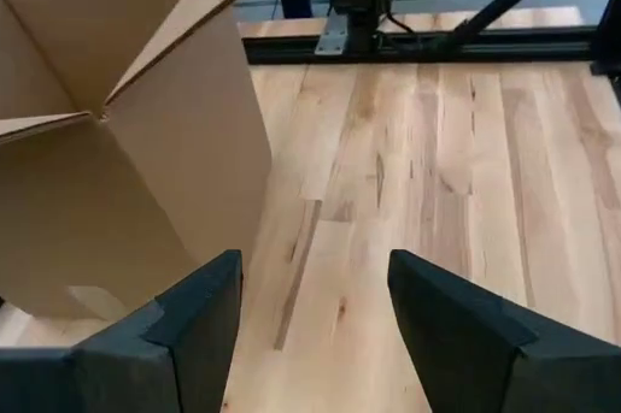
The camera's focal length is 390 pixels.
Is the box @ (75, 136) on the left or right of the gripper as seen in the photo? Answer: left
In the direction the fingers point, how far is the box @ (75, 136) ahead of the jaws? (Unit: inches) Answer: 4.7
